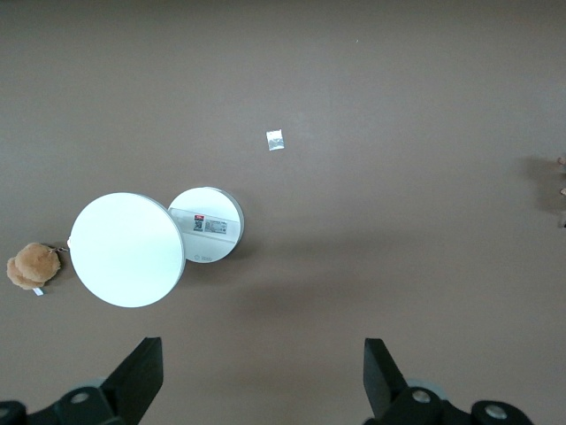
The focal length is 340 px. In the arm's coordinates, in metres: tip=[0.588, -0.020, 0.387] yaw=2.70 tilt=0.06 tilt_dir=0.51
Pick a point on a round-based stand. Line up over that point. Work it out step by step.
Round-based stand: pixel (207, 214)
Going straight down, the gripper lands at: (288, 221)
Error right in the image ≈ -0.123 m
Error up in the image ≈ 0.016 m
Image right, in the arm's axes = (cos(yaw), sin(yaw)) = (cos(2.70), sin(2.70)) = (-0.904, 0.427)
Image up, in the arm's axes = (-sin(yaw), cos(yaw)) = (-0.427, -0.904)
Move = error right * image right + error up * image up = -0.123 * (-0.904, 0.427) + 0.016 * (-0.427, -0.904) = (0.104, -0.067) m
New position = tip + move = (0.588, -0.020) + (0.104, -0.067) = (0.692, -0.087) m
Length of the move = sqrt(0.104^2 + (-0.067)^2) = 0.124 m
Lined up to begin with (within 0.02 m)? 0.124 >= 0.02, so no
